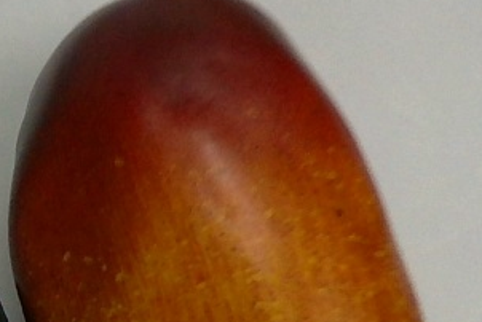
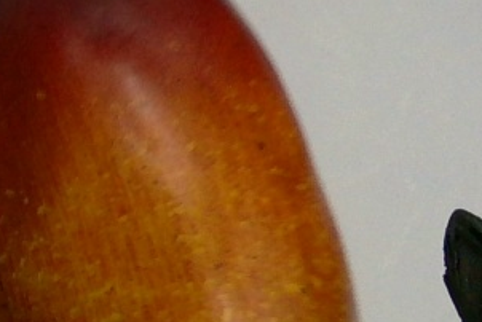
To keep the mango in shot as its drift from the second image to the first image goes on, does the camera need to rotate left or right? right
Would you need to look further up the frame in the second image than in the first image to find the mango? yes
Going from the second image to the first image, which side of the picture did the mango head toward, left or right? right
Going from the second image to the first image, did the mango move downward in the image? yes
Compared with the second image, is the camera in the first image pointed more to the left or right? left
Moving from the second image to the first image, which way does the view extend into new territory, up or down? up
